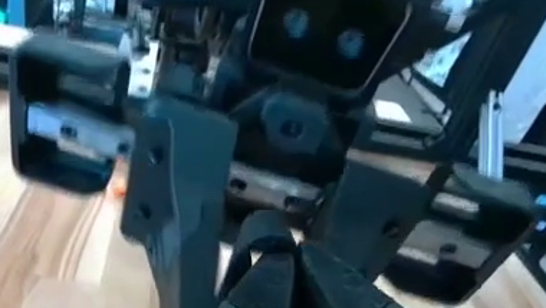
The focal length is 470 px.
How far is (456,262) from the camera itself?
0.181m

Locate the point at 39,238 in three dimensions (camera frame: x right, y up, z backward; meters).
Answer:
(-0.172, -0.062, -0.332)

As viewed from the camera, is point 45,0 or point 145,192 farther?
point 45,0

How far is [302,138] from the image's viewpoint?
15.9 cm

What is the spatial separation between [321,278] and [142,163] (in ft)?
0.265

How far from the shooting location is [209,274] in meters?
0.116

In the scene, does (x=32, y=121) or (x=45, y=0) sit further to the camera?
(x=45, y=0)

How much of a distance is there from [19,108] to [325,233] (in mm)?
110

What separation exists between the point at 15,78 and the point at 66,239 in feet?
0.728

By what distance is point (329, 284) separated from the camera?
8.1 cm

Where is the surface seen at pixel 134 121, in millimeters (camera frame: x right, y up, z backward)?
(-48, 11, -161)

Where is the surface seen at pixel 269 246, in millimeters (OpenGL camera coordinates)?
(-1, -21, -104)

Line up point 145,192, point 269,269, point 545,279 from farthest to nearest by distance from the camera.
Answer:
1. point 545,279
2. point 145,192
3. point 269,269

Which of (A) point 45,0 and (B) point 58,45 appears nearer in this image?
(B) point 58,45

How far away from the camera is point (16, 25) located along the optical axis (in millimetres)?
1464

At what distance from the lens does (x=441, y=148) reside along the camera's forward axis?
2.019ft

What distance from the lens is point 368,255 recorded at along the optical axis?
15.1cm

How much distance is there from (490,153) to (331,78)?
1.563 ft

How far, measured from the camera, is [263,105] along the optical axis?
0.515 ft

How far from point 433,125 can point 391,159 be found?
97 millimetres

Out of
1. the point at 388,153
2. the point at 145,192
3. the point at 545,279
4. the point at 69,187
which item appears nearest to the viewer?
the point at 145,192

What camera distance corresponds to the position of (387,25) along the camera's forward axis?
0.144 metres
